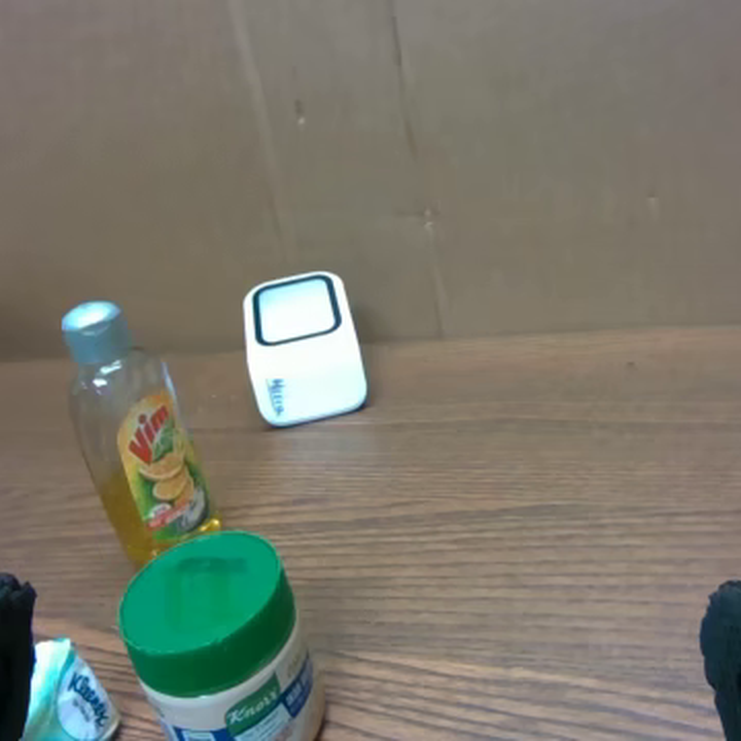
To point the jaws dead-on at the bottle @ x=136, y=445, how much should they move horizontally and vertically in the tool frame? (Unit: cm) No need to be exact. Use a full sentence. To center the bottle @ x=136, y=445 on the tool axis, the gripper moves 14 centimeters left and 12 centimeters down.
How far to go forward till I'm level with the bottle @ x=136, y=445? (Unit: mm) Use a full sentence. Measured along the approach axis, the fingertips are short of the bottle @ x=136, y=445 by 245 millimeters.
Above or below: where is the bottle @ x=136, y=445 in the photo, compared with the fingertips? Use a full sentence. In the photo, the bottle @ x=136, y=445 is above the fingertips.
